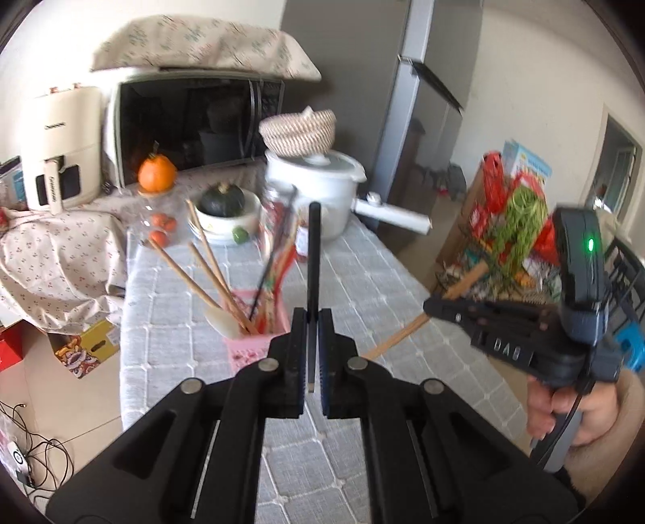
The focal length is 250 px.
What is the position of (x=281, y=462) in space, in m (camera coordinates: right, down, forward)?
(-0.035, 0.244, 0.212)

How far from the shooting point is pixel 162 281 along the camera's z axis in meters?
0.399

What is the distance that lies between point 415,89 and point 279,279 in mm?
603

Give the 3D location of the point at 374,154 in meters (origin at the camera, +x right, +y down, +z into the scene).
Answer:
(0.186, -0.291, 0.676)

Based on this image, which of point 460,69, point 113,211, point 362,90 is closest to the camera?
point 113,211

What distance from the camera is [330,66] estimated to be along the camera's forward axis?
635 millimetres

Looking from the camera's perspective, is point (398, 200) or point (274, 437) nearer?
point (274, 437)

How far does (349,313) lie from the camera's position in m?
0.433

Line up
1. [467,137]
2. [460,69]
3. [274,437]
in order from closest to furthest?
1. [274,437]
2. [460,69]
3. [467,137]

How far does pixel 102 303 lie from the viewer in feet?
1.516

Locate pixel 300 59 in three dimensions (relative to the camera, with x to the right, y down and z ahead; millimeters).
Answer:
(-29, -524, 517)

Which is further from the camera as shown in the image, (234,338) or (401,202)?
(401,202)

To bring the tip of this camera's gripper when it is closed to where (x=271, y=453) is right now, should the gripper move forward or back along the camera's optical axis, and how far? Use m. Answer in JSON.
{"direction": "forward", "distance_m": 0.090}

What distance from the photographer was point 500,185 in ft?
1.595

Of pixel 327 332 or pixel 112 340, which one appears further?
pixel 112 340

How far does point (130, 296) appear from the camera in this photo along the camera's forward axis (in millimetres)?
358

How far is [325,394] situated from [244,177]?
738mm

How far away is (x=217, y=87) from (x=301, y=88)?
389 millimetres

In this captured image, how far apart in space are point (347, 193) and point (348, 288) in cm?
20.8

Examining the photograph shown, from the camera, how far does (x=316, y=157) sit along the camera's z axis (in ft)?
1.771

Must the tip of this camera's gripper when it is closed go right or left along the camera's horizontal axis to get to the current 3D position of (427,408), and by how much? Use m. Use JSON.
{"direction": "right", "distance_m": 0.033}

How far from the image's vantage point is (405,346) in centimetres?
38.5

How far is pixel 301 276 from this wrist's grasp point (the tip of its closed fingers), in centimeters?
36.1

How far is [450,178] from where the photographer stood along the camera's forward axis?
2.244 m

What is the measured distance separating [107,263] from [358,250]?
634 millimetres

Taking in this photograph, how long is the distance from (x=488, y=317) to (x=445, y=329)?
33.9 centimetres

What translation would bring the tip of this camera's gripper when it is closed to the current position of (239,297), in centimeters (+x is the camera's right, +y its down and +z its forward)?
(-9.1, 2.1, 17.2)
